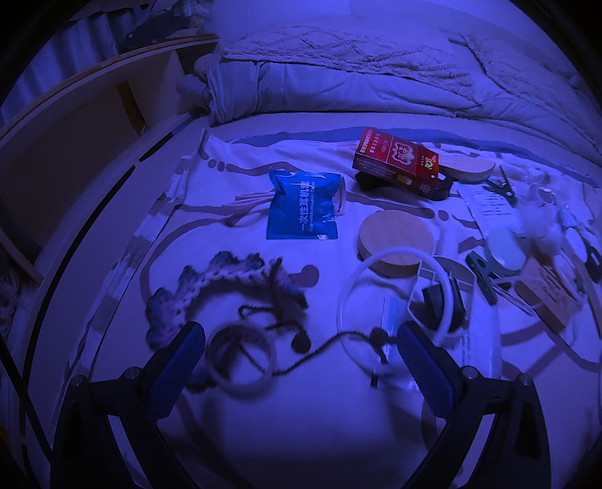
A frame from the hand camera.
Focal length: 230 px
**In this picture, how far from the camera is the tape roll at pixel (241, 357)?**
14.9 centimeters.

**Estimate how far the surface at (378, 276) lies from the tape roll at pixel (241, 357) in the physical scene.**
12.2 centimeters.

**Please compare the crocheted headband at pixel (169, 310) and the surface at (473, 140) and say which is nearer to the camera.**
The crocheted headband at pixel (169, 310).

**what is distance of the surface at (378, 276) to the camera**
17.8 centimeters.

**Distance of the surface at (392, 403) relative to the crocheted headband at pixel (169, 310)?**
16.6 centimeters.

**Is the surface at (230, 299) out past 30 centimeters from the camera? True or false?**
False.

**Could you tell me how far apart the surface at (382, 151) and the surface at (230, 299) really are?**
19.9 centimeters.

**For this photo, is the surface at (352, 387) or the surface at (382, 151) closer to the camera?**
The surface at (352, 387).

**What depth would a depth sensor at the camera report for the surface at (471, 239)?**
17.4 centimeters.

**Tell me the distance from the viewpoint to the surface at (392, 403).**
11.6 centimeters.

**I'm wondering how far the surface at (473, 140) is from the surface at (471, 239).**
22.5 centimeters.

